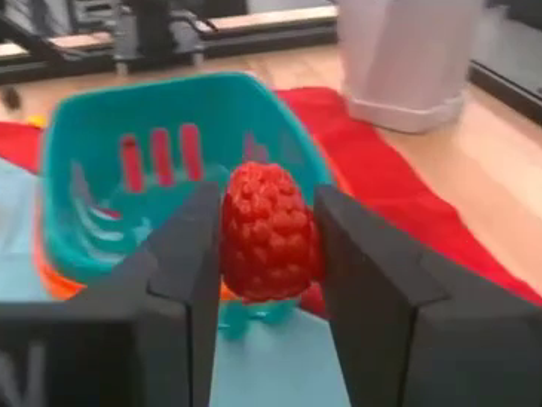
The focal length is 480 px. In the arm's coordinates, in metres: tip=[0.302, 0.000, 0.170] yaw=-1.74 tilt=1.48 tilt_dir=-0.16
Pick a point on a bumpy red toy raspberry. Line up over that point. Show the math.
Bumpy red toy raspberry: pixel (272, 265)
Going straight down, the gripper lands at: (263, 219)
Gap right in the image ≈ 0.000 m
Gap up in the image ≈ -0.017 m
Image right, in the arm's axes = (cos(yaw), sin(yaw)) = (cos(-1.74), sin(-1.74)) = (-0.168, -0.986)
Image up, in the arm's axes = (-sin(yaw), cos(yaw)) = (0.986, -0.168)
Move = gap right × image right + gap up × image up = 0.000 × (-0.168, -0.986) + (-0.017) × (0.986, -0.168) = (-0.017, 0.003) m
Target = tip + move = (0.302, 0.000) + (-0.017, 0.003) = (0.285, 0.003) m
Distance to move = √((-0.017)² + 0.003²) = 0.017 m
Lined up already (within 0.02 m)? 0.017 < 0.02, so yes
